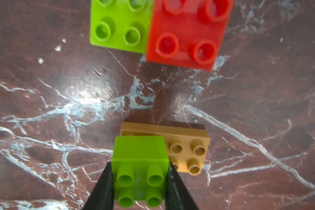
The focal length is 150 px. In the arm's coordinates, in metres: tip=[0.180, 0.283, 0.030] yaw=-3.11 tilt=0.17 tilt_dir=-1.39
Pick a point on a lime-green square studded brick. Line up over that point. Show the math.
Lime-green square studded brick: pixel (140, 153)
Where the gripper would land: (139, 169)
Gap right in the picture ≈ 0.001 m
Gap up in the picture ≈ 0.016 m
Picture right, in the arm's axes = (cos(yaw), sin(yaw)) = (cos(-3.11), sin(-3.11)) = (-1.000, -0.032)
Picture up, in the arm's axes = (-sin(yaw), cos(yaw)) = (0.032, -1.000)
Move = gap right · picture right + gap up · picture up = 0.001 · (-1.000, -0.032) + 0.016 · (0.032, -1.000) = (0.000, -0.016) m
Target = tip + move = (0.180, 0.283) + (0.000, -0.016) = (0.180, 0.267) m
Distance to move = √(0.000² + (-0.016)²) = 0.016 m
Lined up already (within 0.02 m)? 0.016 < 0.02, so yes
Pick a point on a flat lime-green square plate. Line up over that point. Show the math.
Flat lime-green square plate: pixel (120, 14)
Where the gripper would land: (139, 169)
Gap right in the picture ≈ -0.010 m
Gap up in the picture ≈ 0.087 m
Picture right, in the arm's axes = (cos(yaw), sin(yaw)) = (cos(-3.11), sin(-3.11)) = (-1.000, -0.032)
Picture up, in the arm's axes = (-sin(yaw), cos(yaw)) = (0.032, -1.000)
Move = gap right · picture right + gap up · picture up = -0.010 · (-1.000, -0.032) + 0.087 · (0.032, -1.000) = (0.013, -0.087) m
Target = tip + move = (0.180, 0.283) + (0.013, -0.087) = (0.193, 0.196) m
Distance to move = √(0.013² + (-0.087)²) = 0.088 m
Lined up already (within 0.02 m)? 0.088 ≥ 0.02, so no
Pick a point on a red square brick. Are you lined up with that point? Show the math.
Red square brick: pixel (190, 21)
Where the gripper would land: (139, 169)
Gap right in the picture ≈ 0.022 m
Gap up in the picture ≈ 0.082 m
Picture right, in the arm's axes = (cos(yaw), sin(yaw)) = (cos(-3.11), sin(-3.11)) = (-1.000, -0.032)
Picture up, in the arm's axes = (-sin(yaw), cos(yaw)) = (0.032, -1.000)
Move = gap right · picture right + gap up · picture up = 0.022 · (-1.000, -0.032) + 0.082 · (0.032, -1.000) = (-0.019, -0.083) m
Target = tip + move = (0.180, 0.283) + (-0.019, -0.083) = (0.161, 0.200) m
Distance to move = √((-0.019)² + (-0.083)²) = 0.085 m
Lined up (within 0.02 m)? 0.085 ≥ 0.02, so no
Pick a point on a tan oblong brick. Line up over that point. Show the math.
Tan oblong brick: pixel (188, 149)
Where the gripper would land: (139, 169)
Gap right in the picture ≈ 0.035 m
Gap up in the picture ≈ 0.005 m
Picture right, in the arm's axes = (cos(yaw), sin(yaw)) = (cos(-3.11), sin(-3.11)) = (-1.000, -0.032)
Picture up, in the arm's axes = (-sin(yaw), cos(yaw)) = (0.032, -1.000)
Move = gap right · picture right + gap up · picture up = 0.035 · (-1.000, -0.032) + 0.005 · (0.032, -1.000) = (-0.035, -0.006) m
Target = tip + move = (0.180, 0.283) + (-0.035, -0.006) = (0.145, 0.277) m
Distance to move = √((-0.035)² + (-0.006)²) = 0.036 m
Lined up already (within 0.02 m)? 0.036 ≥ 0.02, so no
